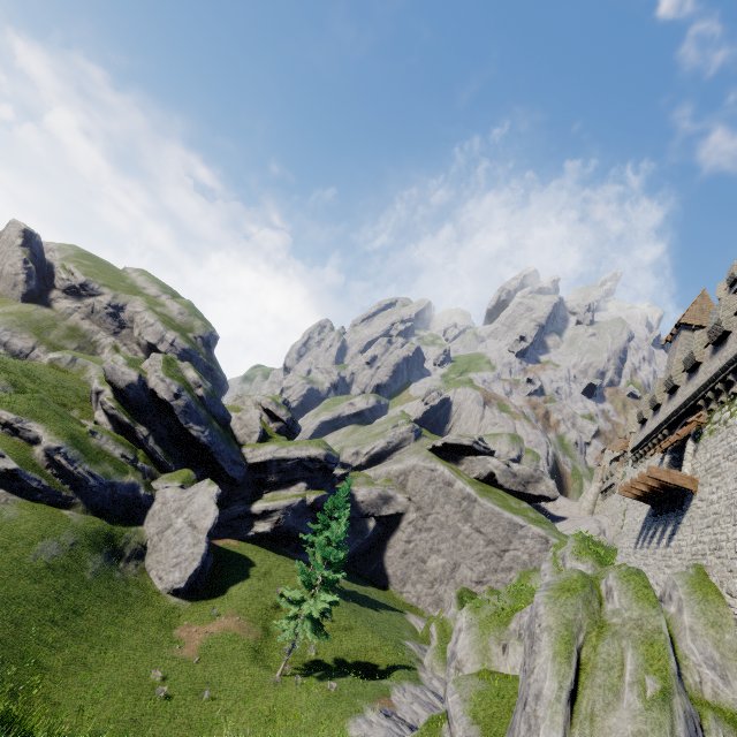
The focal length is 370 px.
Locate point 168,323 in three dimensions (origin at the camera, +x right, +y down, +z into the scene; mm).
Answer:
(-33853, -7707, 62438)

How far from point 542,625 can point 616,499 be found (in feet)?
162

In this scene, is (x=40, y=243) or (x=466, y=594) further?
(x=40, y=243)

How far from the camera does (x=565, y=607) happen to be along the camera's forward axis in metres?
11.0

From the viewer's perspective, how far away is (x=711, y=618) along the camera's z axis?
11.1 metres

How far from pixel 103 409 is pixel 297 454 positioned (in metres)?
20.6

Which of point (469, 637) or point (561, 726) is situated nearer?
point (561, 726)

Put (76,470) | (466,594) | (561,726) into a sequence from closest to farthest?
(561,726) → (76,470) → (466,594)

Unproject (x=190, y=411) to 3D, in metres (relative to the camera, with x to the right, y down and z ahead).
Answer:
(-18.77, 4.56, 38.88)

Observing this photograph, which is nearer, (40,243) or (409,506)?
(409,506)

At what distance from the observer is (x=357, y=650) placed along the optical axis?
2984 cm

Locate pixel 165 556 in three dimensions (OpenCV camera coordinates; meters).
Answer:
(-17.49, 16.20, 31.70)

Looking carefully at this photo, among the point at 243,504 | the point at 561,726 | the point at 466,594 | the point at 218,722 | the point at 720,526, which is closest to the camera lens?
the point at 561,726

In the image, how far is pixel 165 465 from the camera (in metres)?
38.6

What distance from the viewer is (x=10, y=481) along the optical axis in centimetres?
2823

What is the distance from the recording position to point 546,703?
8.56 metres

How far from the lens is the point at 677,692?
862 centimetres

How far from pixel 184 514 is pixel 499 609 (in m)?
27.1

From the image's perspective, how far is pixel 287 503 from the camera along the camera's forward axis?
137ft

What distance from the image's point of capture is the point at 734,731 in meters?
8.57

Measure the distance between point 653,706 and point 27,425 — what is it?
1624 inches

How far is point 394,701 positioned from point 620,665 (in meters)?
18.1

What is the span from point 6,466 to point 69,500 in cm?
500
